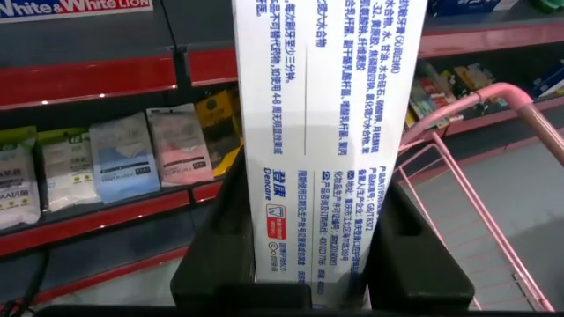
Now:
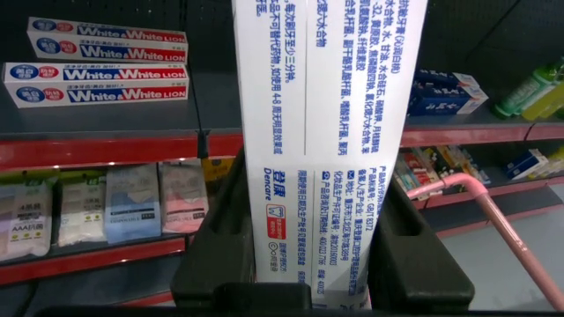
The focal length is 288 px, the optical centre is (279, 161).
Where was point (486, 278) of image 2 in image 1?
[503, 203]
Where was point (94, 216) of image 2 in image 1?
[83, 176]
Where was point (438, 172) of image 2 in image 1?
[457, 95]
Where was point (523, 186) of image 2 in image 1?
[552, 102]
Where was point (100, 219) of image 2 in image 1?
[91, 179]
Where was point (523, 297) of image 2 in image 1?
[541, 218]
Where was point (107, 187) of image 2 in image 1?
[92, 143]
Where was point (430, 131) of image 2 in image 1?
[464, 33]
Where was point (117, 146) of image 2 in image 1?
[66, 75]
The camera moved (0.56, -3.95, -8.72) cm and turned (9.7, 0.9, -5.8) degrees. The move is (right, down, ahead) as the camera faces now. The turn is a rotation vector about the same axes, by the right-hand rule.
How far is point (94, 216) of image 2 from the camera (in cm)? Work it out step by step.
Match in image 1: (83, 176)
Lens distortion: small
With the camera's turn undone = (83, 176) rotated by (-9.7, -0.9, 5.8) degrees = (70, 205)
Disparity in x = 70 - 94 = -24 px
Pixels from centre = 70 - 279 = -209 px
Depth = (focal length * move right - pixels from centre * move ahead) / disparity = (288 * 0.56 - (-209) * (-8.72)) / (-24) = (161.28 - 1822.48) / (-24) = -1661.2 / (-24) = 69.2 cm
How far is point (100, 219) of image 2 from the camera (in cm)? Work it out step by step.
Match in image 1: (91, 179)
Lens distortion: small
With the camera's turn undone = (91, 179) rotated by (-9.7, -0.9, 5.8) degrees = (77, 209)
Disparity in x = 77 - 100 = -23 px
Pixels from centre = 77 - 279 = -202 px
Depth = (focal length * move right - pixels from centre * move ahead) / disparity = (288 * 0.56 - (-202) * (-8.72)) / (-23) = (161.28 - 1761.44) / (-23) = -1600.16 / (-23) = 69.6 cm
